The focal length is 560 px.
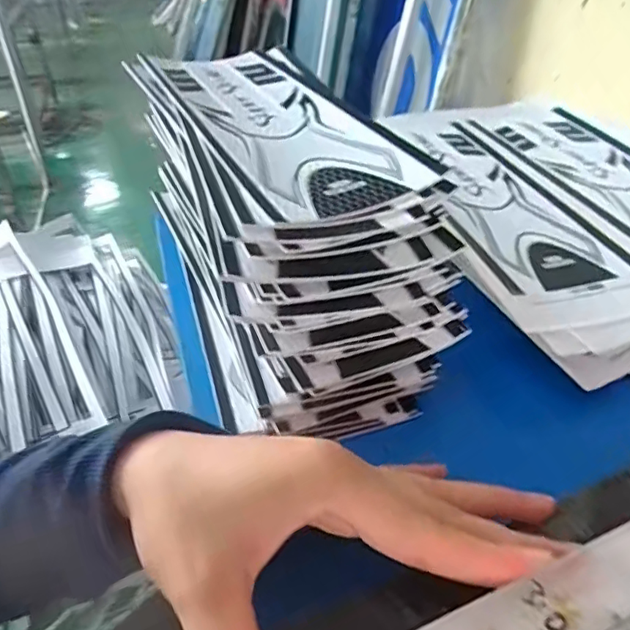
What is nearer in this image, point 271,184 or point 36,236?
point 271,184

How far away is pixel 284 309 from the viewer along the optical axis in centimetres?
24.9

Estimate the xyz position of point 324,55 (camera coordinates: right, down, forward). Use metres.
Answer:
(0.033, -0.870, 1.881)

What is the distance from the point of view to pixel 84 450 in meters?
0.23

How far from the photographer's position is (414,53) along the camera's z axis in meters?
1.66

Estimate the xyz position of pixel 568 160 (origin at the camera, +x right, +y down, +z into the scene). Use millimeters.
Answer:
(220, -134, 487)

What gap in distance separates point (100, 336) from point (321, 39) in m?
1.50

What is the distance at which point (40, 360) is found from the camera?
0.68 meters

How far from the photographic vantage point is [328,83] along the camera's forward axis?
1994 mm

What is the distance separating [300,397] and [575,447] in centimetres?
16.5

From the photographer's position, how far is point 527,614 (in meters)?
0.18

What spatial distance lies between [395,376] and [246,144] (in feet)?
0.50

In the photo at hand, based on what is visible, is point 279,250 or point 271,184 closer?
point 279,250

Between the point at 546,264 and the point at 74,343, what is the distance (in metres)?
0.58

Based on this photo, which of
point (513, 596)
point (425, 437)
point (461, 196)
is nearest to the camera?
point (513, 596)

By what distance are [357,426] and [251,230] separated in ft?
0.40

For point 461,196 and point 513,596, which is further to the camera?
point 461,196

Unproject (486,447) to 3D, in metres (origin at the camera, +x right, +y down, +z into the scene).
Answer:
(0.098, 0.075, 0.319)

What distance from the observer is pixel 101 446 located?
0.762 feet

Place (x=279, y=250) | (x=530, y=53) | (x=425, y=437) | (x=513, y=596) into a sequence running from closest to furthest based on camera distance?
(x=513, y=596) < (x=279, y=250) < (x=425, y=437) < (x=530, y=53)

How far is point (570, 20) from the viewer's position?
4.100ft

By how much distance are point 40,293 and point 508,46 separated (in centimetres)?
139.1

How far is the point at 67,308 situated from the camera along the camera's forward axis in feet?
2.36
